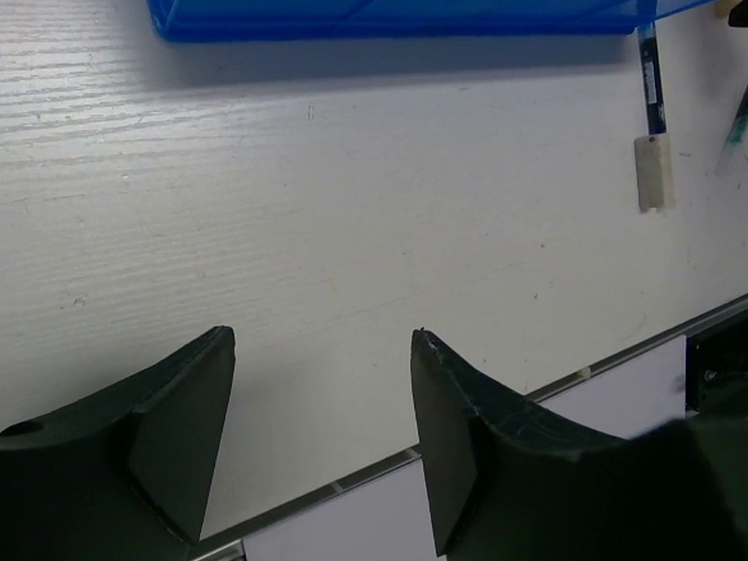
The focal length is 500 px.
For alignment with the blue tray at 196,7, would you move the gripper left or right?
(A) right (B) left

B

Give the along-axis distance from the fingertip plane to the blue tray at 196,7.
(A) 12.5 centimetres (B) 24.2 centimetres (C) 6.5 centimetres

A

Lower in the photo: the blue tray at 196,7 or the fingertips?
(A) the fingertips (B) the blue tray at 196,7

A

